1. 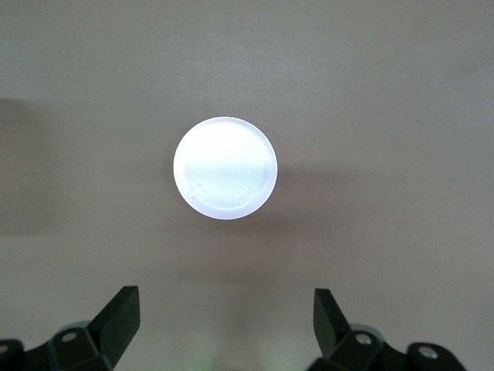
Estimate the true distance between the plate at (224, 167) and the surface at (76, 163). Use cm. 27.7 centimetres
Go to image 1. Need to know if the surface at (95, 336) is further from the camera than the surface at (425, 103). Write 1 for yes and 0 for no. 0
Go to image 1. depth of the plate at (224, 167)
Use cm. 54.7 centimetres
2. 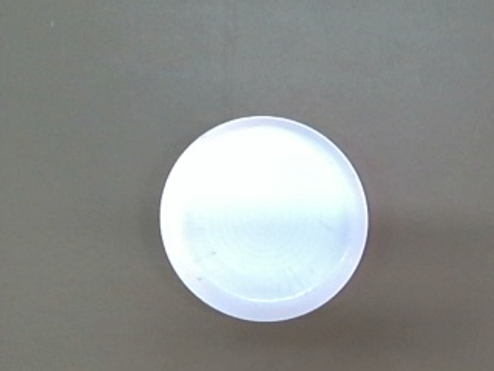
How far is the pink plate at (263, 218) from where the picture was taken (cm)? 54.8 centimetres
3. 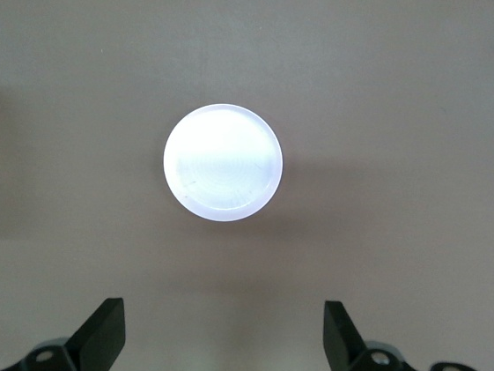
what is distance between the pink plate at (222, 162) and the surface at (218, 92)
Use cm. 10.8 centimetres
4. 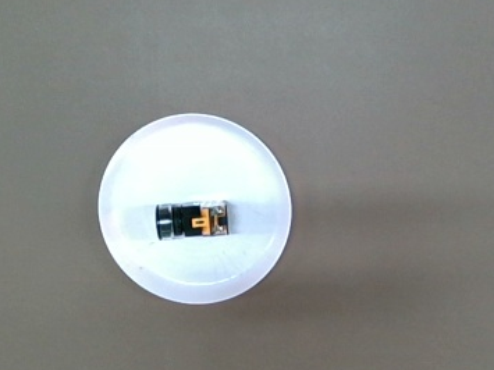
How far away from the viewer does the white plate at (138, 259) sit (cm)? 54.1 centimetres
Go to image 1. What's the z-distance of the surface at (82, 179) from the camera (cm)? 55.8 centimetres
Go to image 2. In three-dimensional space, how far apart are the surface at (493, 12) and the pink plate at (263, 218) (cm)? 26.7 centimetres
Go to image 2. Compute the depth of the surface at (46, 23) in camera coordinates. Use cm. 55.6 centimetres
